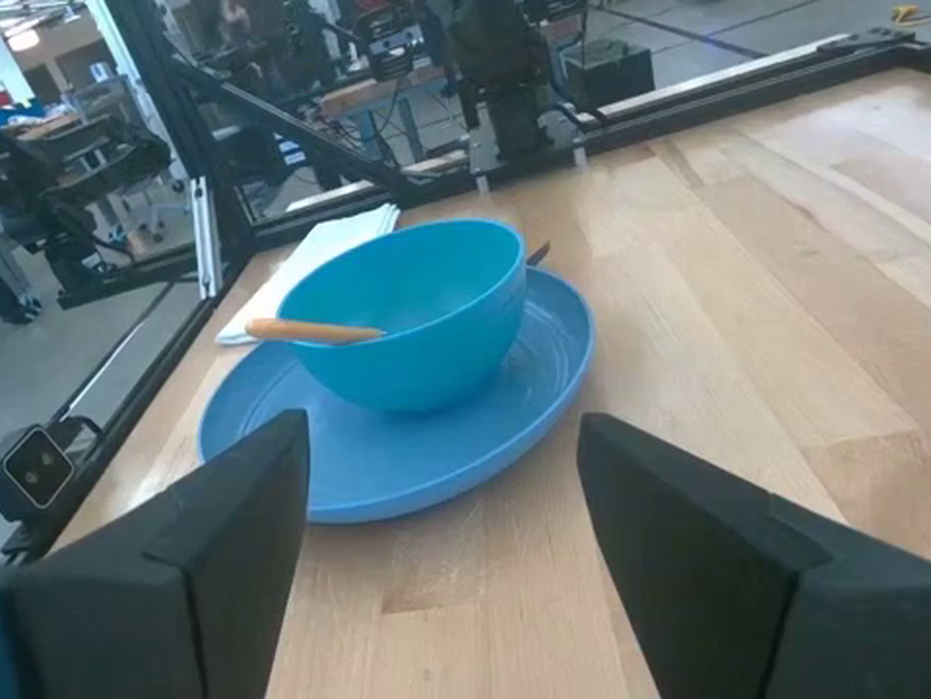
**Using the camera on the wrist, should the hand be nudged up or down to point right at the plate at [394, 463]?**
Down

**Which way is the plate at [394, 463], left or right of the gripper jaws?**
Left

**Robot, how far forward along the gripper's axis is the plate at [394, 463] from your fingertips?**
Around 8.2 in

